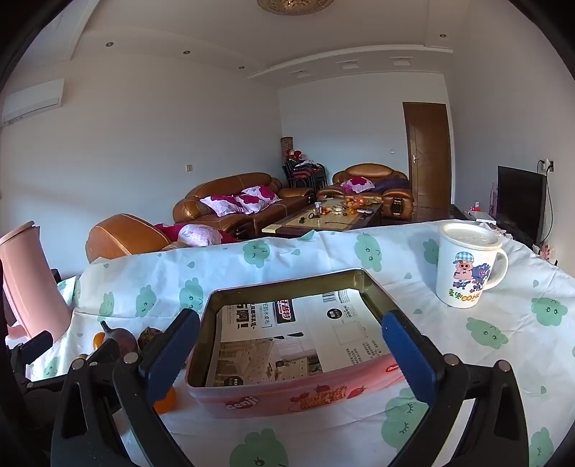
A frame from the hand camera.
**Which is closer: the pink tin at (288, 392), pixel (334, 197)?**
The closer one is the pink tin at (288, 392).

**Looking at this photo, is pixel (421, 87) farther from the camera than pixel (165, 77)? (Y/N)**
Y

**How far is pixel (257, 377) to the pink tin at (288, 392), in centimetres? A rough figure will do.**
I'd say 6cm.

